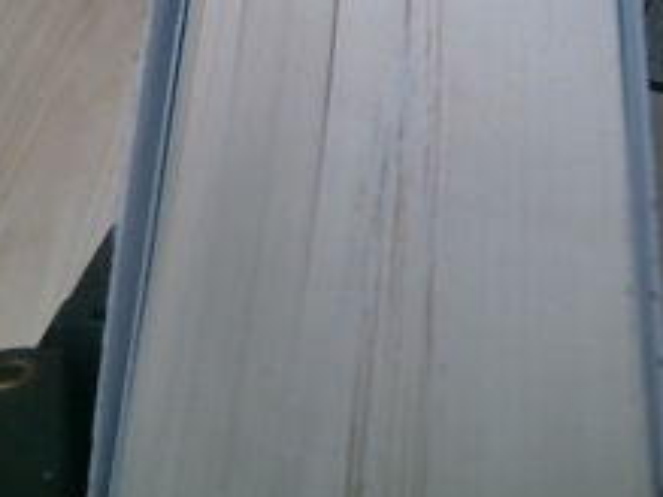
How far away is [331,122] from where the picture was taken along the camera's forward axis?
0.241ft

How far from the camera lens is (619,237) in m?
0.071

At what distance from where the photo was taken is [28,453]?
0.061m

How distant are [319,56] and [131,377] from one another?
4.1 cm

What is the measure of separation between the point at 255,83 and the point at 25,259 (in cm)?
24.7

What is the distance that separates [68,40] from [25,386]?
28.3 cm

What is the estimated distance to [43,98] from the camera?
0.986 ft

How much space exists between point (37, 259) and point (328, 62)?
0.248 meters

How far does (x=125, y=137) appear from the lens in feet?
0.990

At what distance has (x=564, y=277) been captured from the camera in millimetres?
70

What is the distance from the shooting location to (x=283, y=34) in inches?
2.99

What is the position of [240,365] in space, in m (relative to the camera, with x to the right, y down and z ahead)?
(-0.009, 0.012, 0.067)

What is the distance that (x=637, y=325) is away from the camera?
6.9 centimetres

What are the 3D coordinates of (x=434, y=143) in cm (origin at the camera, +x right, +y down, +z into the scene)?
(1.1, -1.1, 7.4)

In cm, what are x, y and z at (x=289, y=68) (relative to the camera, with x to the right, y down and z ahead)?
(-0.5, -2.1, 7.5)

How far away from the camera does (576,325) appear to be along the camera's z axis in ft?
0.226

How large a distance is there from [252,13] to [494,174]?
0.033m

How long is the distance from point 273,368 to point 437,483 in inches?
0.74
